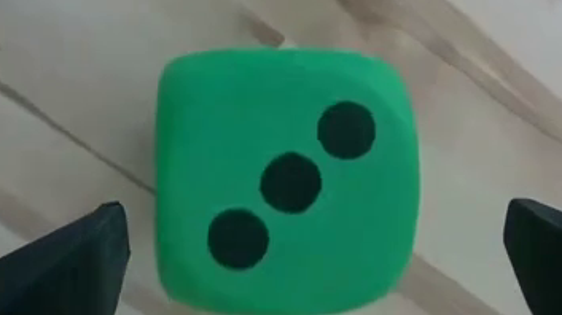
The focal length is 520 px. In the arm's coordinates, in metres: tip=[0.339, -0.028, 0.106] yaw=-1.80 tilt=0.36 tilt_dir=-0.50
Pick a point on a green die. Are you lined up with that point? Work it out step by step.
Green die: at (285, 185)
Where the gripper would land: (307, 206)
Gap right in the picture ≈ -0.006 m
Gap up in the picture ≈ 0.006 m
Picture right, in the arm's axes = (cos(yaw), sin(yaw)) = (cos(-1.80), sin(-1.80)) = (-0.227, -0.974)
Picture up, in the arm's axes = (-sin(yaw), cos(yaw)) = (0.974, -0.227)
Move = gap right × picture right + gap up × picture up = -0.006 × (-0.227, -0.974) + 0.006 × (0.974, -0.227) = (0.007, 0.004) m
Goal = tip + move = (0.339, -0.028) + (0.007, 0.004) = (0.346, -0.024) m
Length of the move = √(0.007² + 0.004²) = 0.008 m
Lined up (within 0.02 m)? 0.008 < 0.02, so yes
